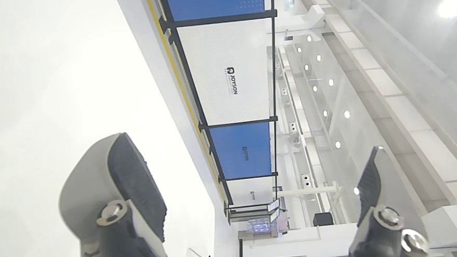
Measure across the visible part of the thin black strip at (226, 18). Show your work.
Real span ≈ 106.1 cm
Opposite edges: (166, 25), (277, 13)
Span in the image = √((277 - 166)² + (25 - 13)²) = 112 px
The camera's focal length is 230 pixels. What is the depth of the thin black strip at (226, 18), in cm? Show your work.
Distance from the camera = focal length × real span / span in the image = 230 × 106.1 / 112 = 217.9 cm
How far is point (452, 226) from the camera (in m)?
3.412
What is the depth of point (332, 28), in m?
6.332
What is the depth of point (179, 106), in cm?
244.0
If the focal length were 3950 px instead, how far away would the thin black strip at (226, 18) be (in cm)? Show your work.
Distance from the camera = focal length × real span / span in the image = 3950 × 106.1 / 112 = 3741.9 cm
